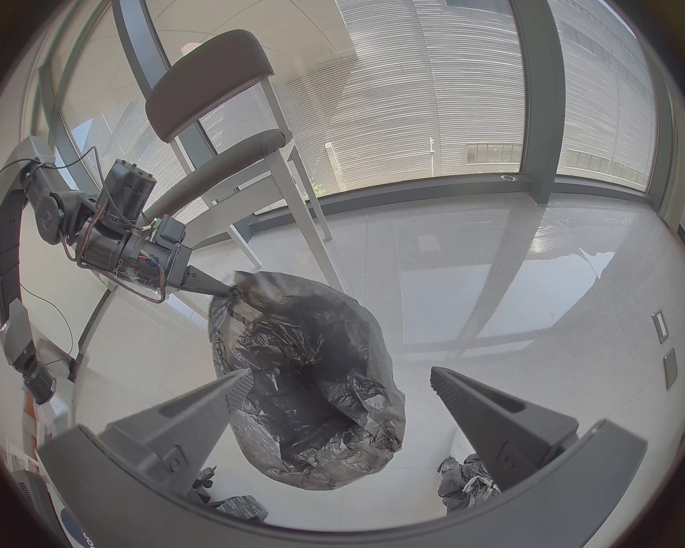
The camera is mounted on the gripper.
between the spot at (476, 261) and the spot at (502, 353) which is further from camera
The more distant is the spot at (476, 261).

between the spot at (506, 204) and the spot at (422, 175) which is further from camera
The more distant is the spot at (422, 175).

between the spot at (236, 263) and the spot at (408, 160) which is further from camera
The more distant is the spot at (236, 263).

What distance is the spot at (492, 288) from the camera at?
It's about 430 mm away.

